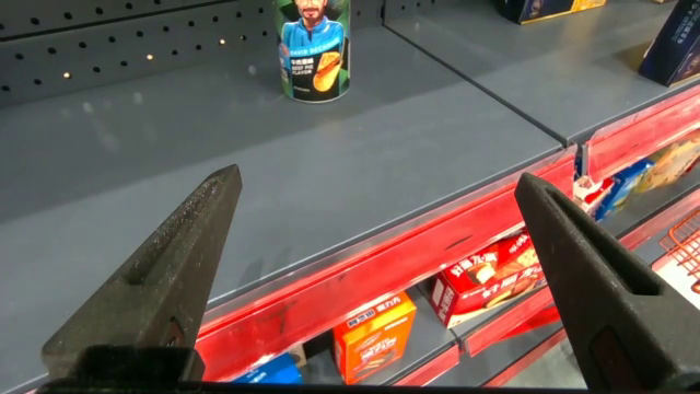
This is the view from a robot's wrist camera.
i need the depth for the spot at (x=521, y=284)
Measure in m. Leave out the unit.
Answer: 0.587
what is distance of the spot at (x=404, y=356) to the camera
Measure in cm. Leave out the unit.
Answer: 54.5
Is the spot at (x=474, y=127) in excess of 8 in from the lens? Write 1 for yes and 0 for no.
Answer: 1
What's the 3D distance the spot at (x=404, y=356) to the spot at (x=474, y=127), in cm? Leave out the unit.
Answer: 38.0
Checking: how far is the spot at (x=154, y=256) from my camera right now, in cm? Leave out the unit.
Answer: 8.6
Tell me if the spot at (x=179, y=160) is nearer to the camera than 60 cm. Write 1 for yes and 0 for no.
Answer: 1
